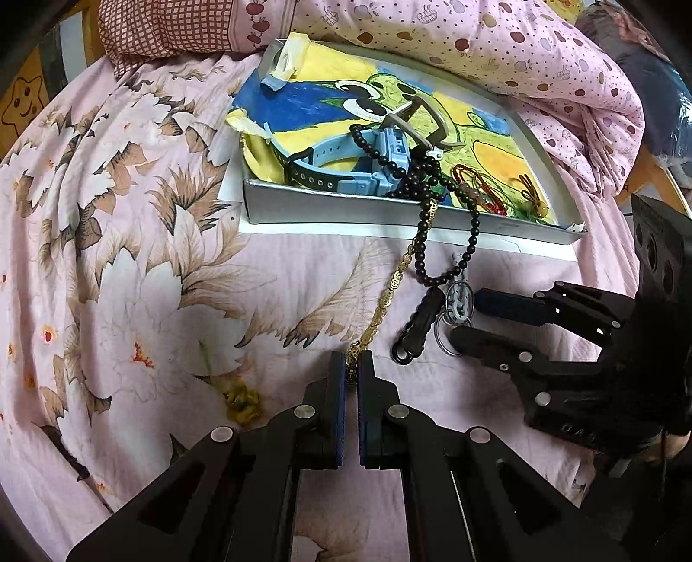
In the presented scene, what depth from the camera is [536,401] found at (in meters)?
0.087

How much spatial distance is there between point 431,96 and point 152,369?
0.388 metres

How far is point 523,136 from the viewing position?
27.4 centimetres

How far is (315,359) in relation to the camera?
125mm

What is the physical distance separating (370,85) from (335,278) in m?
0.247

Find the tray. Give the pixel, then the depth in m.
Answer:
(389, 215), 0.154 m

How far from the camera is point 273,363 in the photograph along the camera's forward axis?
0.119 metres

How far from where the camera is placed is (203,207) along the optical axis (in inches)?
5.46

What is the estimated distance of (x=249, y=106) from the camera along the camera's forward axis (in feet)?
0.430

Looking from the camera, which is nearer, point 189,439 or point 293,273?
point 189,439

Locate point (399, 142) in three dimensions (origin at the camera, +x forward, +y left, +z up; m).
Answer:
(0.141, -0.031, 0.091)

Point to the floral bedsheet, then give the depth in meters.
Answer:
[129,259], 0.110 meters

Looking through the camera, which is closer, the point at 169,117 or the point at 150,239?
the point at 150,239

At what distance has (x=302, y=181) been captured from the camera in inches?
5.67

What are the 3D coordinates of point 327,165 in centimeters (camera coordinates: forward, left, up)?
(17.1, 1.4, 8.8)

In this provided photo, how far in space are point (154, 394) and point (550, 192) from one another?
43.0 centimetres

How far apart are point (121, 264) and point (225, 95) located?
169 mm

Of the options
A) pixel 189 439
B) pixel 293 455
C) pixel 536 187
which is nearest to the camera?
pixel 293 455

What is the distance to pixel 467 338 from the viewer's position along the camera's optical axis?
14.0 cm
